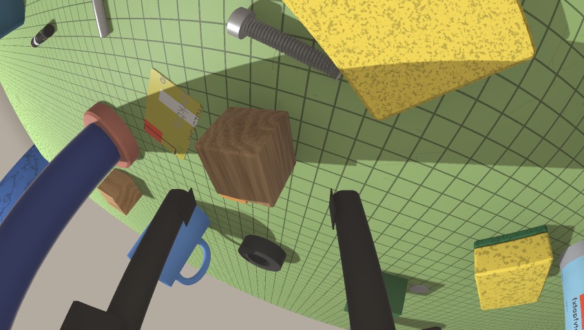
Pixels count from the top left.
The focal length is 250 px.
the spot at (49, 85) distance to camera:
263 mm
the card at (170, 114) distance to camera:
192 mm
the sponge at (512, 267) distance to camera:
124 mm
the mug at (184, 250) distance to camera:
275 mm
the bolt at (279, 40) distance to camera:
108 mm
